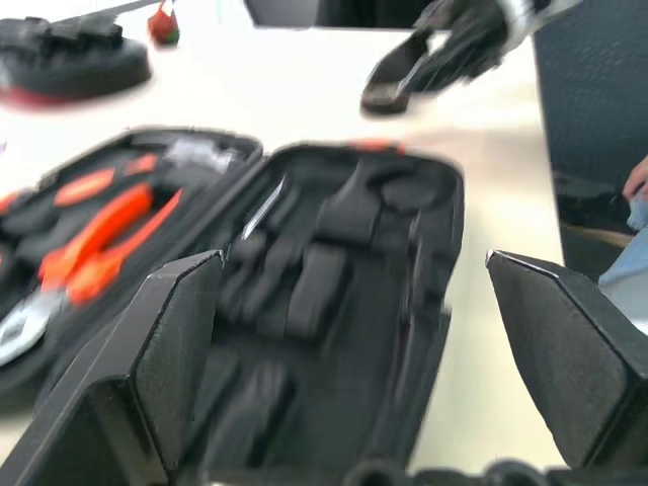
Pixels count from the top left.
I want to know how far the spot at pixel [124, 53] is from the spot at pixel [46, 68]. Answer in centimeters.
Approximately 9.4 cm

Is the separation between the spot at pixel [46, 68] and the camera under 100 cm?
Yes

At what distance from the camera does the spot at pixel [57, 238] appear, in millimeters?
Approximately 232 mm

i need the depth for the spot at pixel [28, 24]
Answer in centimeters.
Approximately 51.8 cm

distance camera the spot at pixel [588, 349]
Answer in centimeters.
Approximately 6.6 cm

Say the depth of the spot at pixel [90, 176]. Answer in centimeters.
Approximately 28.6 cm

